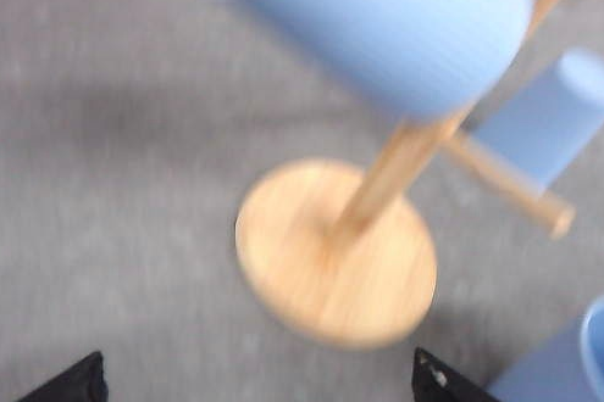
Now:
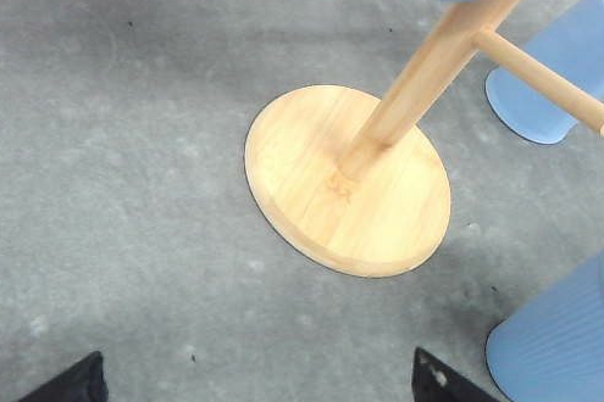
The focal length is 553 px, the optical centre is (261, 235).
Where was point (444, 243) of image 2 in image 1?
[433, 306]
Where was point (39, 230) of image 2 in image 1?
[41, 326]
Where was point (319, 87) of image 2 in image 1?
[301, 167]
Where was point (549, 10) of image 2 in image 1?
[517, 73]
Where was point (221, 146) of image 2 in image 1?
[211, 229]
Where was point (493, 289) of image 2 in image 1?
[484, 347]
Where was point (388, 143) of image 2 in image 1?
[371, 218]
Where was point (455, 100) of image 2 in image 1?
[433, 166]
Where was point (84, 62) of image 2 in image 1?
[80, 161]
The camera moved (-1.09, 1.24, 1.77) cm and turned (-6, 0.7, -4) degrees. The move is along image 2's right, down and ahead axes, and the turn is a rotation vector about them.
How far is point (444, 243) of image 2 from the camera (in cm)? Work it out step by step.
Same point in image 1: (433, 306)
Lens distortion: small
Without the rotation = (433, 306) rotated by (6, -0.7, 4) degrees = (421, 259)
Parallax in x = 421 - 444 = -23 px
Pixels from centre = 421 - 261 = 160 px
Depth = (focal length · move right - pixels from centre · move ahead) / parallax = (553 · (-1.09) - 160 · 1.77) / (-23) = (-602.77 - 283.2) / (-23) = -885.97 / (-23) = 38.5 cm
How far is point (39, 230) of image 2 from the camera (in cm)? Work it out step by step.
Same point in image 1: (41, 326)
Lens distortion: small
Without the rotation = (41, 326) rotated by (6, -0.7, 4) degrees = (32, 252)
Parallax in y = 252 - 230 = 22 px
Pixels from centre = 252 - 235 = 17 px
Depth = (focal length · move down - pixels from centre · move ahead) / parallax = (553 · 1.24 - 17 · 1.77) / 22 = (685.72 - 30.09) / 22 = 655.63 / 22 = 29.8 cm
